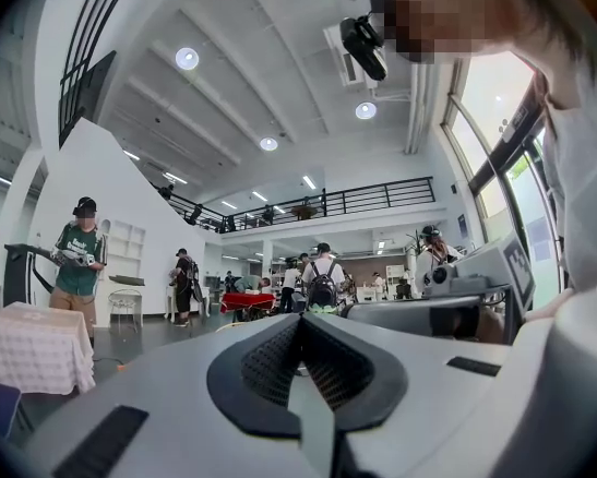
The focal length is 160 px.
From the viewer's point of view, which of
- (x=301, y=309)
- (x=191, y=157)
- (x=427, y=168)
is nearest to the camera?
(x=301, y=309)

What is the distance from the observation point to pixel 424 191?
13.408 ft

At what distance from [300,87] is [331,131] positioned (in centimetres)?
184.3

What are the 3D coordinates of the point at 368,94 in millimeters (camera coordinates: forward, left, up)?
(3441, -1927, 4010)

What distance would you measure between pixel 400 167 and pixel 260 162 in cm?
527.2

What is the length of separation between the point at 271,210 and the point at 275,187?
1.004 m

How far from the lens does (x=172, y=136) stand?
484.0 centimetres

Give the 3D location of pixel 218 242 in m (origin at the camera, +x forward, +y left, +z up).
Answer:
(6.536, 3.353, -0.166)

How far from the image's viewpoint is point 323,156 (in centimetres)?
547.8

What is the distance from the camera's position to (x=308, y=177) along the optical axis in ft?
19.900

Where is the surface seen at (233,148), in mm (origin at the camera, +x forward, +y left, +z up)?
(6061, 2726, 3740)

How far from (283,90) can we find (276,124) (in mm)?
1383

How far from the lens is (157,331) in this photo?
2274 millimetres

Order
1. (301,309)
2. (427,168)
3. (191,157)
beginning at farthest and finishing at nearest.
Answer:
1. (191,157)
2. (427,168)
3. (301,309)

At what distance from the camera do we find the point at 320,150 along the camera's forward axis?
18.153 ft

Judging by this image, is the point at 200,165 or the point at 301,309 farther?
the point at 200,165

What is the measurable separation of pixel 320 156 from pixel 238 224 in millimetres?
4346

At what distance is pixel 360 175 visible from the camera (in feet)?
16.228

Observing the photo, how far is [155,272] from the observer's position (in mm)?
3040

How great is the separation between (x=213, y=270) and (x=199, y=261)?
2.142 metres

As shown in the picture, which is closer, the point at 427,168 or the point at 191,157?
the point at 427,168

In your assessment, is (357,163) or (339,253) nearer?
(357,163)

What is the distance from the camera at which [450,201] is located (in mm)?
3172
